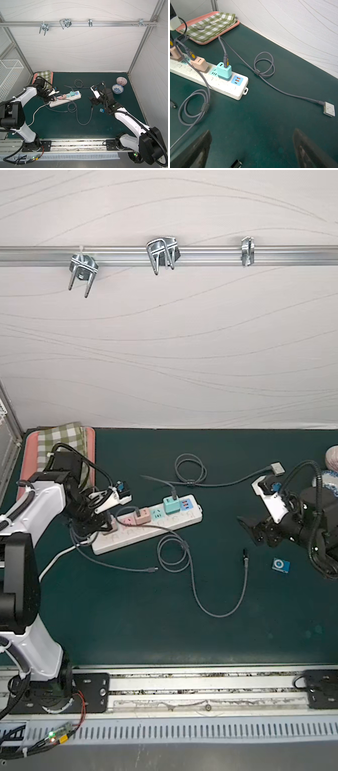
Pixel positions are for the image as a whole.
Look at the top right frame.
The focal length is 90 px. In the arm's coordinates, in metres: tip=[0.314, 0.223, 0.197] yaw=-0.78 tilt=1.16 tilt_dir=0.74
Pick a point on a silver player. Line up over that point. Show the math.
Silver player: at (329, 109)
Spot straight below the gripper: (243, 153)
Offset right in the image ≈ 0.281 m
Offset up in the image ≈ 0.117 m
Image right, in the arm's axes = (cos(yaw), sin(yaw)) = (cos(-0.78), sin(-0.78)) = (0.711, -0.703)
Image up, in the arm's axes = (-sin(yaw), cos(yaw)) = (0.703, 0.711)
Move = offset right × image right + offset up × image up = 0.281 × (0.711, -0.703) + 0.117 × (0.703, 0.711) = (0.282, -0.114) m
Target = tip + move = (0.314, 0.223) + (0.282, -0.114) = (0.596, 0.109) m
Distance to move = √(0.282² + (-0.114)²) = 0.304 m
Lined up before moving (within 0.02 m)? 0.304 ≥ 0.02, so no
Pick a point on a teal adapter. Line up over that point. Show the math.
Teal adapter: at (224, 71)
Spot straight below the gripper: (243, 153)
Offset right in the image ≈ -0.075 m
Offset up in the image ≈ 0.189 m
Image right, in the arm's axes = (cos(yaw), sin(yaw)) = (cos(-0.78), sin(-0.78)) = (0.711, -0.703)
Image up, in the arm's axes = (-sin(yaw), cos(yaw)) = (0.703, 0.711)
Move = offset right × image right + offset up × image up = -0.075 × (0.711, -0.703) + 0.189 × (0.703, 0.711) = (0.080, 0.187) m
Target = tip + move = (0.314, 0.223) + (0.080, 0.187) = (0.394, 0.410) m
Distance to move = √(0.080² + 0.187²) = 0.203 m
Lined up before moving (within 0.02 m)? 0.203 ≥ 0.02, so no
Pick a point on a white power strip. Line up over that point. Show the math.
White power strip: at (224, 87)
Spot straight below the gripper: (243, 153)
Offset right in the image ≈ -0.074 m
Offset up in the image ≈ 0.160 m
Image right, in the arm's axes = (cos(yaw), sin(yaw)) = (cos(-0.78), sin(-0.78)) = (0.711, -0.703)
Image up, in the arm's axes = (-sin(yaw), cos(yaw)) = (0.703, 0.711)
Move = offset right × image right + offset up × image up = -0.074 × (0.711, -0.703) + 0.160 × (0.703, 0.711) = (0.060, 0.166) m
Target = tip + move = (0.314, 0.223) + (0.060, 0.166) = (0.374, 0.389) m
Distance to move = √(0.060² + 0.166²) = 0.177 m
Lined up before moving (within 0.02 m)? 0.177 ≥ 0.02, so no
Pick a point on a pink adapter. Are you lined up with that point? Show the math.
Pink adapter: at (176, 54)
Spot straight below the gripper: (243, 153)
Offset right in the image ≈ -0.237 m
Offset up in the image ≈ 0.233 m
Image right, in the arm's axes = (cos(yaw), sin(yaw)) = (cos(-0.78), sin(-0.78)) = (0.711, -0.703)
Image up, in the arm's axes = (-sin(yaw), cos(yaw)) = (0.703, 0.711)
Move = offset right × image right + offset up × image up = -0.237 × (0.711, -0.703) + 0.233 × (0.703, 0.711) = (-0.005, 0.332) m
Target = tip + move = (0.314, 0.223) + (-0.005, 0.332) = (0.309, 0.555) m
Distance to move = √((-0.005)² + 0.332²) = 0.332 m
Lined up (within 0.02 m)? 0.332 ≥ 0.02, so no
